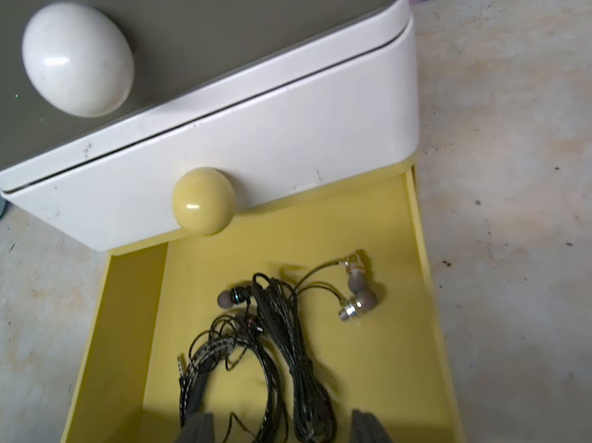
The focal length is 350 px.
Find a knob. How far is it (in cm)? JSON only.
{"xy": [77, 54], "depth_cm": 9.7}
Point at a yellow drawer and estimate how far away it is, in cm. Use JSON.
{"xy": [382, 372], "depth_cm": 19.9}
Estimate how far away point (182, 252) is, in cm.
28.4
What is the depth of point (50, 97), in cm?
10.2
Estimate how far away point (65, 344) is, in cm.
29.7
